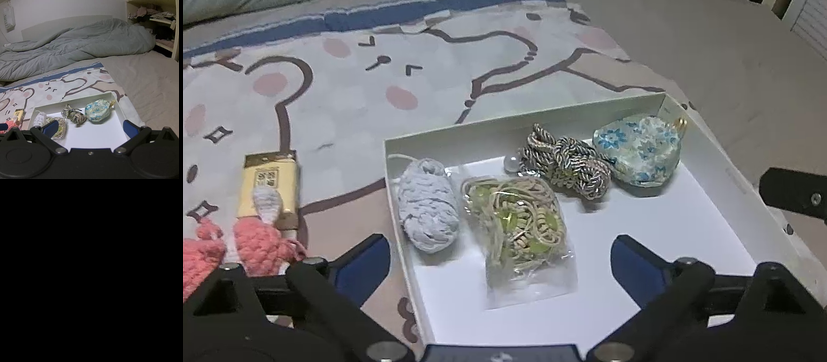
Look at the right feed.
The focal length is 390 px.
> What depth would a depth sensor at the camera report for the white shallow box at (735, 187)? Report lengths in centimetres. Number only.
33.7
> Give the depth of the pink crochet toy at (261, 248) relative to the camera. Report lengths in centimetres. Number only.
23.0
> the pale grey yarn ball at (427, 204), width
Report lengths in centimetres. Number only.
4.8
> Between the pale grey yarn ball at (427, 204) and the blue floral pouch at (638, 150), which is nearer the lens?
pale grey yarn ball
